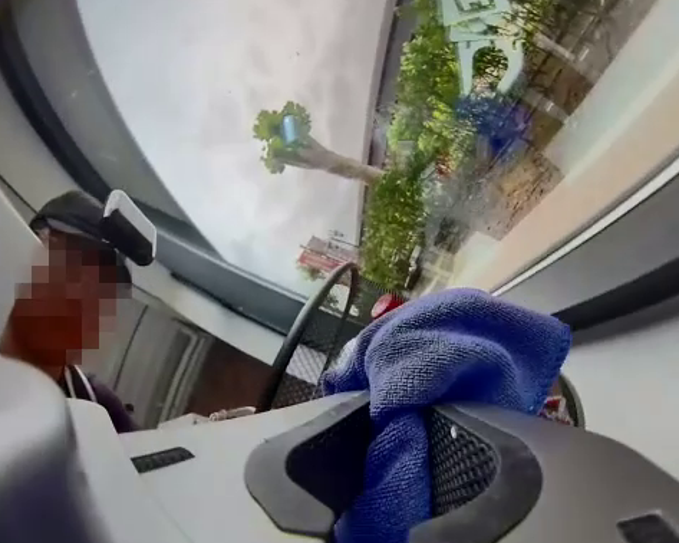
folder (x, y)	not found
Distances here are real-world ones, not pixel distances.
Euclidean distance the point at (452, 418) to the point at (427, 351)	29 mm
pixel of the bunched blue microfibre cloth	(451, 345)
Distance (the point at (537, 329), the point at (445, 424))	61 mm
